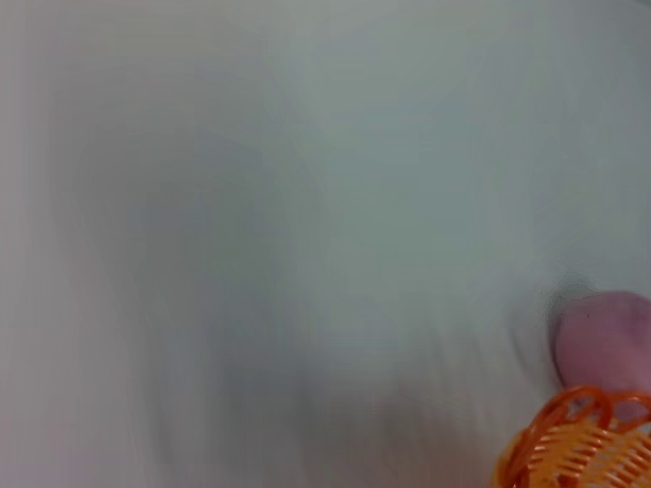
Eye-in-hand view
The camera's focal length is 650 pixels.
Question: Which has the lower depth value, the surface at (141,29) or the surface at (206,404)?
Answer: surface at (206,404)

Question: Which is nearer in depth, the surface at (143,312) or the surface at (484,248)?
Answer: surface at (143,312)

Question: The surface at (562,336): less than 40 cm from camera?
Answer: Yes.

Question: Estimate the distance between the camera and the surface at (476,453). I need it in cm.
Answer: 25.8

Question: What's the z-distance of the surface at (406,257) from the camera? I need it in cm.
Answer: 27.4

Question: Estimate, in the real 3D scene, the distance from the surface at (406,257) to the surface at (206,404). I need it in cm.
Answer: 11.5

Question: I'm wondering how far the surface at (484,248) is from the surface at (143,312). I need it in cm.
Answer: 17.9

